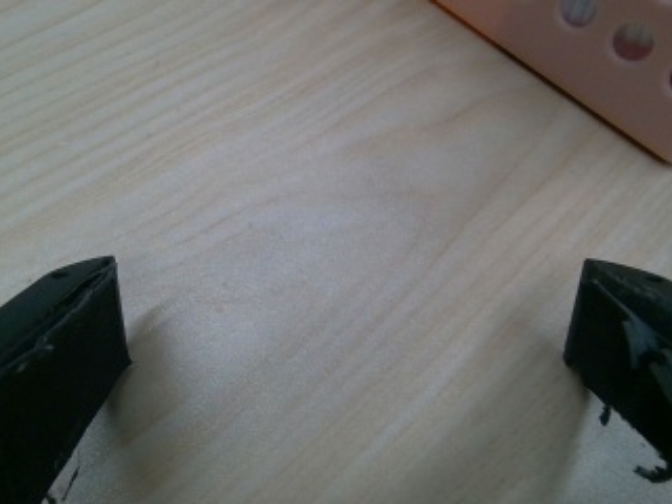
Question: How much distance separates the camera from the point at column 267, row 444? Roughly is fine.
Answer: It's about 5 inches away.

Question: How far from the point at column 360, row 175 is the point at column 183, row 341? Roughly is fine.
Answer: Somewhere around 3 inches.

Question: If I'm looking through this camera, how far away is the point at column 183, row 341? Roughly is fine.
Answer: Its depth is about 5 inches.

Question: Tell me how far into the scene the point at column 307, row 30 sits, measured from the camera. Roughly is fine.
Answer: Its depth is about 7 inches.

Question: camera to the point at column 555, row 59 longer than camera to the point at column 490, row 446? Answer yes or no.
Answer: yes

